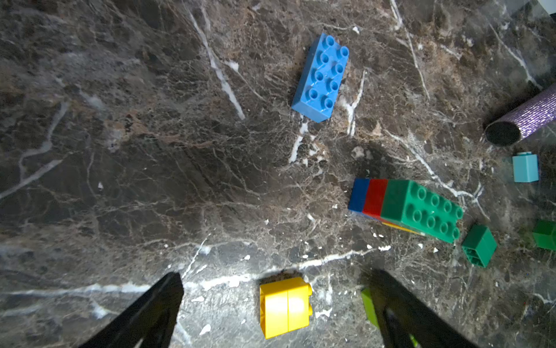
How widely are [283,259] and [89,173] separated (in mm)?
155

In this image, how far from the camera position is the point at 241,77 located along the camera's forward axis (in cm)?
16.4

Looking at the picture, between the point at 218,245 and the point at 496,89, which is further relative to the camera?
the point at 496,89

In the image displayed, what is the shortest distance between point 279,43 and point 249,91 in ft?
0.174

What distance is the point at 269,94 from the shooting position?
6.79 inches

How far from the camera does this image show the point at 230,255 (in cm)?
15.7

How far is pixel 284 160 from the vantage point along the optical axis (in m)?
0.176

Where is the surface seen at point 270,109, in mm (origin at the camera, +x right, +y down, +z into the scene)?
(-2, -49, 173)

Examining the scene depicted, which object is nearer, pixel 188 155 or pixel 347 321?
pixel 188 155

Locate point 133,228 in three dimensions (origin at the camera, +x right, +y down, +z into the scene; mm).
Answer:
(-96, 39, 135)

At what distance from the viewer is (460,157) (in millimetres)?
267

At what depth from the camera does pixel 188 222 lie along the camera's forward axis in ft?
0.483

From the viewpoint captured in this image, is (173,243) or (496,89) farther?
(496,89)

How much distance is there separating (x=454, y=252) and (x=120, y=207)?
374 mm

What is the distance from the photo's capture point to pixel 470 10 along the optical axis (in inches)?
11.14

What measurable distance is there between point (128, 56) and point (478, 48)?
1.454 ft

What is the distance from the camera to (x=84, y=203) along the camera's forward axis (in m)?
0.126
